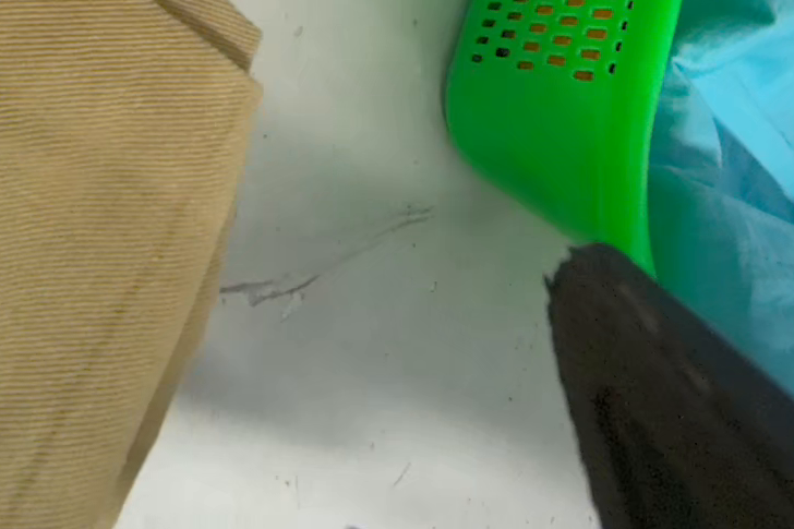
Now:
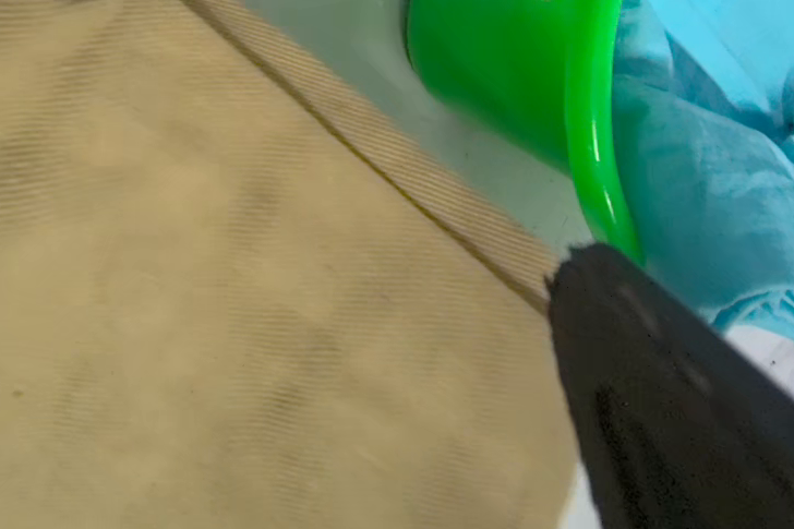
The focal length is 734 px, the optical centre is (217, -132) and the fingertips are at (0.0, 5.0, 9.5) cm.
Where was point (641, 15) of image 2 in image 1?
[690, 104]
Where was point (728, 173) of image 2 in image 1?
[774, 280]
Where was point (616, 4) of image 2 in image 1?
[656, 93]
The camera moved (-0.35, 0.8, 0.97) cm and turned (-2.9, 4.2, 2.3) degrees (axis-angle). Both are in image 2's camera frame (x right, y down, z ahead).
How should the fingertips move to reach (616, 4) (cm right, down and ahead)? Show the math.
In image 1: (656, 93)
Lens distortion: small
With the camera's turn undone = (656, 93) rotated by (2.9, -4.2, -2.3) degrees = (588, 29)
Parallax in x = 588 - 616 = -28 px
Pixels from centre = 588 - 217 = 371 px
Depth = (focal length * move right - pixels from centre * move ahead) / parallax = (734 * (-0.35) - 371 * 0.97) / (-28) = (-256.9 - 359.87) / (-28) = -616.77 / (-28) = 22.0 cm
Right of the camera ~ 12.0 cm
Down from the camera ~ 3.8 cm
From the fingertips = (right, down, depth) - fingertips = (12.0, 3.8, 22.0) - (0.0, 5.0, 9.5) = (12.0, -1.2, 12.5) cm
Would closing now pinch that exact spot? no
